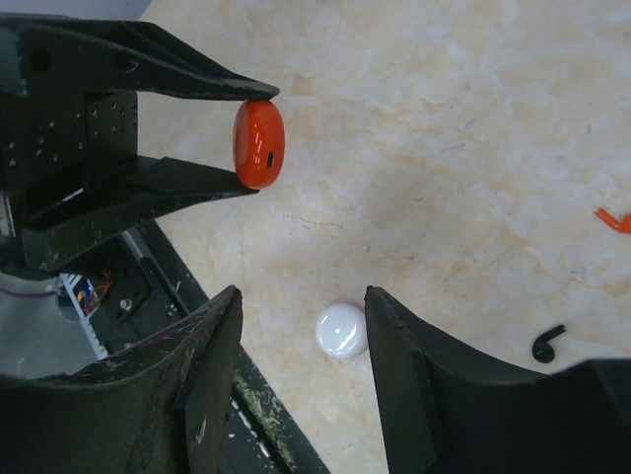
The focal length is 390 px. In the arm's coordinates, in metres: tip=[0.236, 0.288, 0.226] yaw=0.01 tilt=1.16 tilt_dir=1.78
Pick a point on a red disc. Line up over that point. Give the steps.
Red disc: at (259, 128)
Where the gripper would land: (405, 317)
Offset right in the image ≈ -0.033 m
Offset up in the image ≈ 0.084 m
Image right, in the arm's axes = (cos(yaw), sin(yaw)) = (cos(0.01), sin(0.01)) = (1.000, 0.010)
Image up, in the arm's axes = (-sin(yaw), cos(yaw)) = (-0.010, 1.000)
Move = offset right × image right + offset up × image up = -0.033 × (1.000, 0.010) + 0.084 × (-0.010, 1.000) = (-0.034, 0.084) m
New position = tip + move = (0.236, 0.288) + (-0.034, 0.084) = (0.202, 0.372) m
Distance to move = √((-0.034)² + 0.084²) = 0.091 m
Already lined up (within 0.02 m)? 0.091 ≥ 0.02, so no
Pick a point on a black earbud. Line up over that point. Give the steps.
Black earbud: at (542, 350)
Where the gripper would land: (405, 317)
Offset right in the image ≈ 0.103 m
Offset up in the image ≈ -0.026 m
Image right, in the arm's axes = (cos(yaw), sin(yaw)) = (cos(0.01), sin(0.01)) = (1.000, 0.010)
Image up, in the arm's axes = (-sin(yaw), cos(yaw)) = (-0.010, 1.000)
Move = offset right × image right + offset up × image up = 0.103 × (1.000, 0.010) + (-0.026) × (-0.010, 1.000) = (0.103, -0.025) m
New position = tip + move = (0.236, 0.288) + (0.103, -0.025) = (0.339, 0.263) m
Distance to move = √(0.103² + (-0.025)²) = 0.106 m
Already lined up (within 0.02 m)? 0.106 ≥ 0.02, so no
